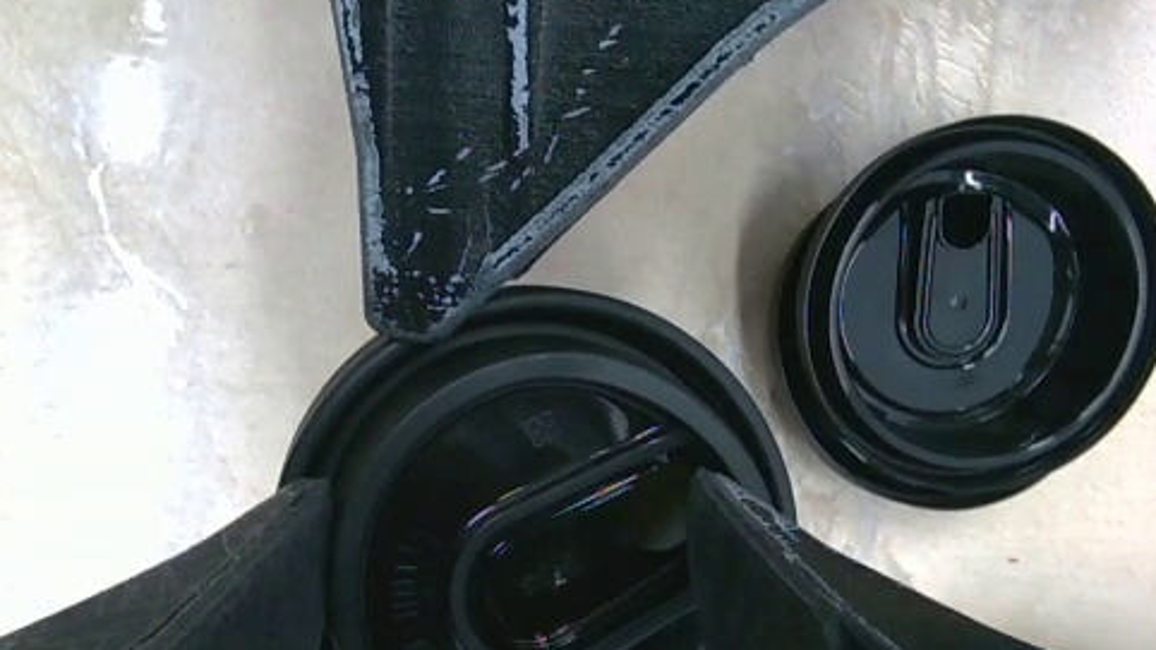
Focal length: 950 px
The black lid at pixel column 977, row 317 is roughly 94 mm across.
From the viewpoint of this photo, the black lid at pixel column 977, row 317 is 240 mm away.
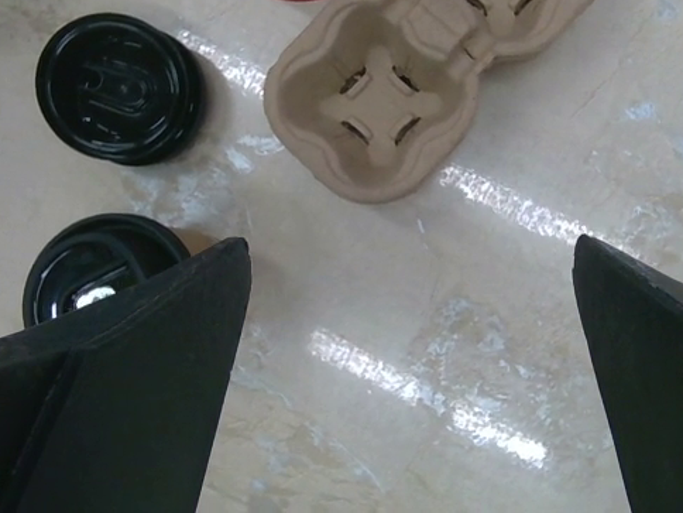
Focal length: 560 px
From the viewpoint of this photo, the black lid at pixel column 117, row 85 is 351 mm away.
